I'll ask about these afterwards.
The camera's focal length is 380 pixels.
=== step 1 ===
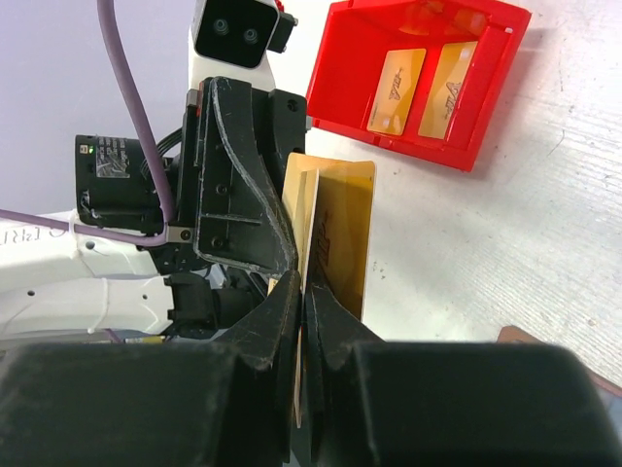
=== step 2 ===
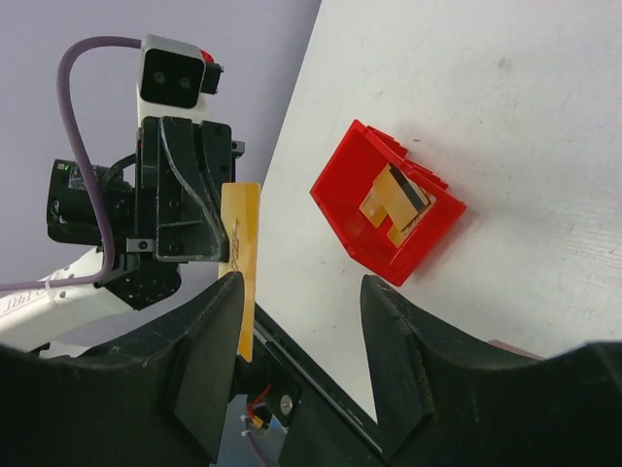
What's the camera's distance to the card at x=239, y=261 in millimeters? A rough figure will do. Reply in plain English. It's roughly 195 millimeters from the lens.
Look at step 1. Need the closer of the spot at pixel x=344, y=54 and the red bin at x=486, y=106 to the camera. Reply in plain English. The red bin at x=486, y=106.
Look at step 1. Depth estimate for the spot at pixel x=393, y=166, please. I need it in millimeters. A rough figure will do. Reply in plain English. Approximately 396 millimeters.
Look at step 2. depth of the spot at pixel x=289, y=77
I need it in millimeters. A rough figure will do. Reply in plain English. About 870 millimeters from the camera.
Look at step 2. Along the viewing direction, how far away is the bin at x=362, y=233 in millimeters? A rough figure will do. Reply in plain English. Roughly 497 millimeters from the viewpoint.
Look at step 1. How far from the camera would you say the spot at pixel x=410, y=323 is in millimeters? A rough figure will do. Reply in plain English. About 365 millimeters.
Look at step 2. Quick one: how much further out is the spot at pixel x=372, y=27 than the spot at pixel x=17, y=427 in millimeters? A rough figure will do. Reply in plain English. Something like 593 millimeters.
